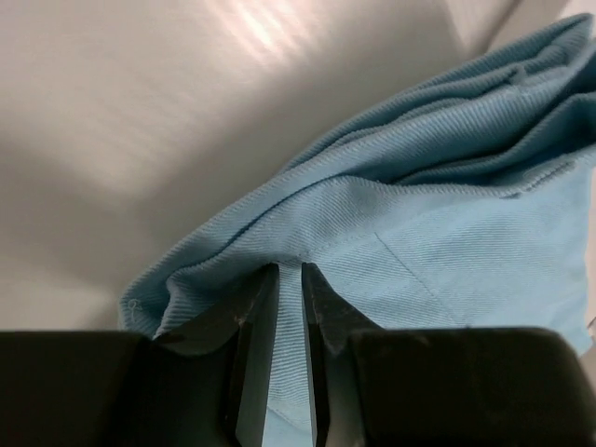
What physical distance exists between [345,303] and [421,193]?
2.80 inches

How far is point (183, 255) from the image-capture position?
122mm

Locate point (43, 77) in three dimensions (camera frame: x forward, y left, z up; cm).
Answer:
(8.8, 6.3, 3.7)

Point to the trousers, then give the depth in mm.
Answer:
[419,214], 159 mm

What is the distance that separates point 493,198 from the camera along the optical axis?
17.1 centimetres

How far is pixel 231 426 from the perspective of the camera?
72mm

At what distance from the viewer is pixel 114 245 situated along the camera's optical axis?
0.118 meters

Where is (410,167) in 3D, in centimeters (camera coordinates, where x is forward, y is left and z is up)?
(15.2, -4.6, 2.6)

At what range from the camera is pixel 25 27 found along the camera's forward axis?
0.270ft

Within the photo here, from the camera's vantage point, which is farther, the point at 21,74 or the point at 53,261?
the point at 53,261

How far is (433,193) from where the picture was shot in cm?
15.1

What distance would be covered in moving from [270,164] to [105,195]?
0.055 metres

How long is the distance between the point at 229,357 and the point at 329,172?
82 millimetres

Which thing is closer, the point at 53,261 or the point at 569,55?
the point at 53,261

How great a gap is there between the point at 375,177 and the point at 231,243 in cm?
6.4

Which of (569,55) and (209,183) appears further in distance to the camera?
(569,55)

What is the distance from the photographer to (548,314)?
282 mm

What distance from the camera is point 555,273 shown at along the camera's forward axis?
0.803 feet
